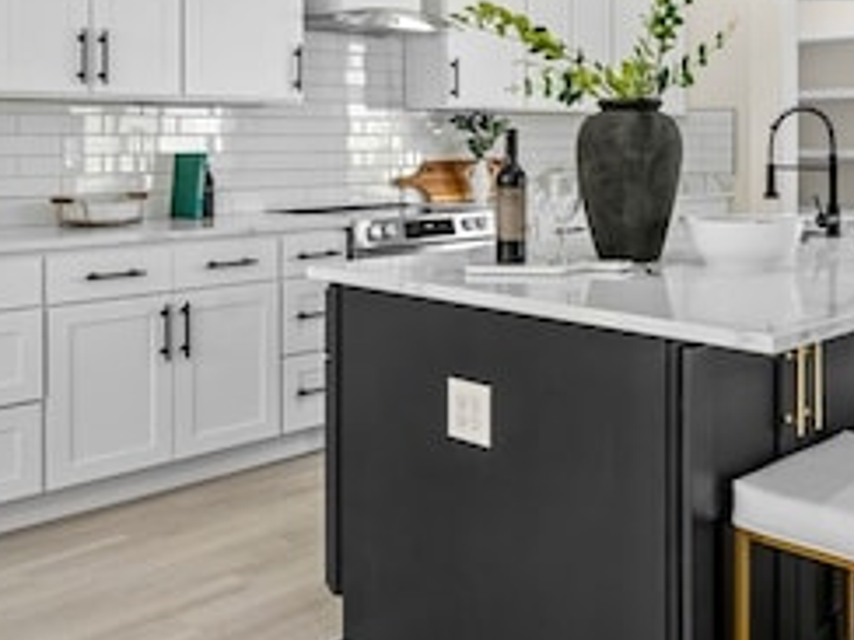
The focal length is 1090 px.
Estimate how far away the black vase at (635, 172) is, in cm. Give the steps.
Edges: (631, 101), (631, 262)
True size ≈ 37.8 cm
Size in the image = 262 - 101 = 161 px
Depth = focal length × true size / size in the image = 1090 × 37.8 / 161 = 255.9 cm
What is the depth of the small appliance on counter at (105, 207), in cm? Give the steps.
Edges: (50, 203), (146, 202)
True size ≈ 34.2 cm
Size in the image = √((146 - 50)² + (203 - 202)²) = 96 px
Depth = focal length × true size / size in the image = 1090 × 34.2 / 96 = 388.3 cm
